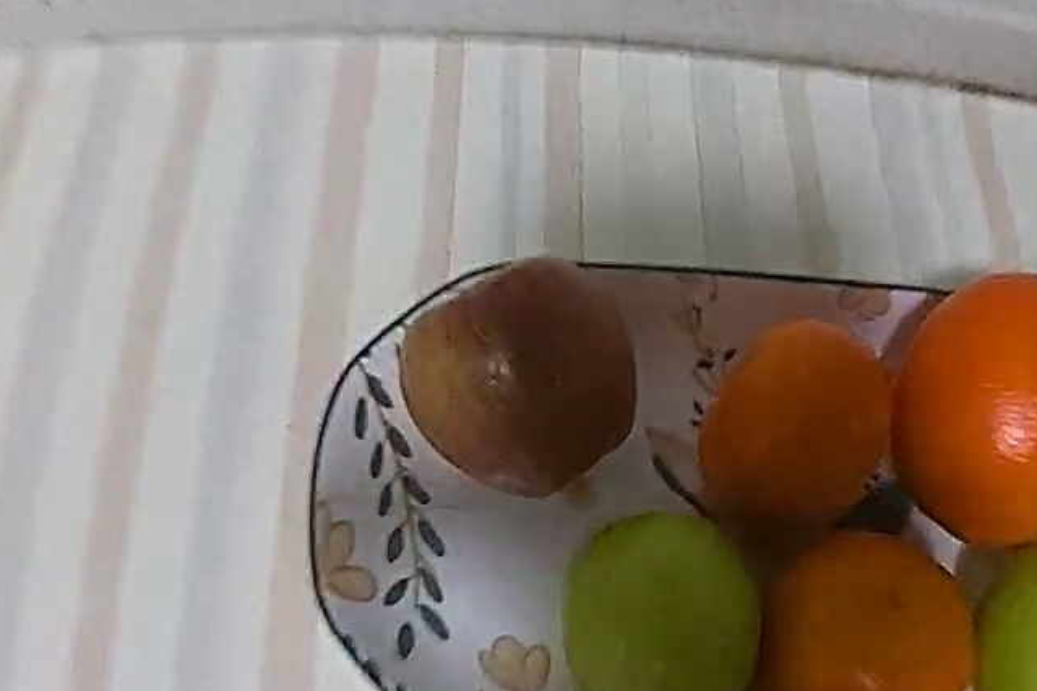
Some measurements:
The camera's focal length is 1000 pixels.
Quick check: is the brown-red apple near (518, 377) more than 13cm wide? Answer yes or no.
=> No.
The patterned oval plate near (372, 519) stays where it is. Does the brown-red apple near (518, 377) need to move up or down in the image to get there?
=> Down.
